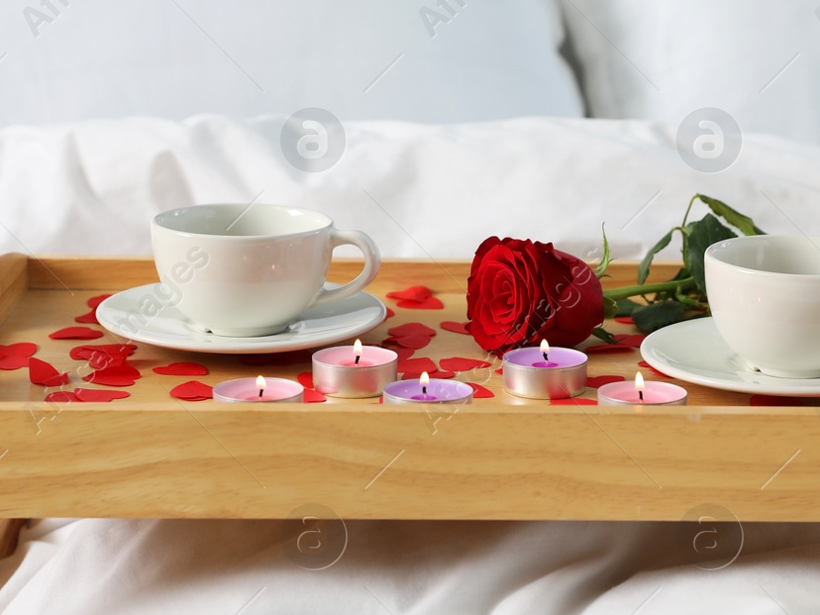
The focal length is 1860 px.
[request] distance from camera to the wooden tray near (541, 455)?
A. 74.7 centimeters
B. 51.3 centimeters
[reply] A
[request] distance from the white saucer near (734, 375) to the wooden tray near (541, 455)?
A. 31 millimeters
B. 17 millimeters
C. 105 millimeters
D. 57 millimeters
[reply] C
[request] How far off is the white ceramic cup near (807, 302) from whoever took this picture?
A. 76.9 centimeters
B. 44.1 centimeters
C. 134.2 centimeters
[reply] A
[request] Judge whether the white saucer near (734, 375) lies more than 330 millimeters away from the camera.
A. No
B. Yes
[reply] B
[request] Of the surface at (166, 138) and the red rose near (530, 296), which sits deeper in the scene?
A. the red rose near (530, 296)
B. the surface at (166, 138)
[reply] B
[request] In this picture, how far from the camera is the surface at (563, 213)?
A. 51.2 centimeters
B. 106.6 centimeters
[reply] B
